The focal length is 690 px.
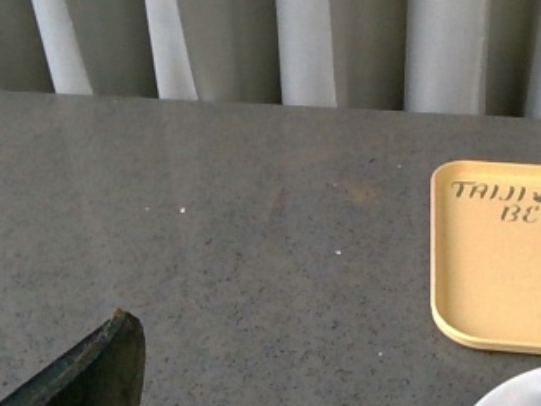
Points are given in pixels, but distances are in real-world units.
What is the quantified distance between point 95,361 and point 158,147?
619 mm

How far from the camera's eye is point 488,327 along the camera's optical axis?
443 mm

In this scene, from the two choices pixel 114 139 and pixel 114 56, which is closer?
pixel 114 139

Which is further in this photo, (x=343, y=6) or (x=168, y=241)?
(x=343, y=6)

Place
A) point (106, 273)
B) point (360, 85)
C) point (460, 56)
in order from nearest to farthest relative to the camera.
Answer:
1. point (106, 273)
2. point (460, 56)
3. point (360, 85)

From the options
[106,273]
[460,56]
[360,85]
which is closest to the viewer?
[106,273]

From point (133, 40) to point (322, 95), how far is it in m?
0.222

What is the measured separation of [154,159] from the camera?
0.676 metres

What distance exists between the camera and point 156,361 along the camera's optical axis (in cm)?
44.6

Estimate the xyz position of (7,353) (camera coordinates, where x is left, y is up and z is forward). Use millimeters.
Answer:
(167, -96, 466)

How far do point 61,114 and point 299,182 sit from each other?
30.1 cm

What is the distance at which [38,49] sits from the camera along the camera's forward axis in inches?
31.84

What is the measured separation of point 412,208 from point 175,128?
0.279 meters

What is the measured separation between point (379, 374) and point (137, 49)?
50.3 centimetres

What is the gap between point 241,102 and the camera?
77.7 cm

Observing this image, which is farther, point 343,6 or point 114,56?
point 114,56

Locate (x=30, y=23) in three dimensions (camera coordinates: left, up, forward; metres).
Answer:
(0.263, 0.199, 0.791)

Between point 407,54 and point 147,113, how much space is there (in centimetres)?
28.5

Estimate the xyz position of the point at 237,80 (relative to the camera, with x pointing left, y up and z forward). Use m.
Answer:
(0.035, 0.134, 0.762)

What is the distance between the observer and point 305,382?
422 millimetres

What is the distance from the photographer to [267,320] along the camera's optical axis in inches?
18.52

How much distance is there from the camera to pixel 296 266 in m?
0.518

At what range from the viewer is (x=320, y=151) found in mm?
671
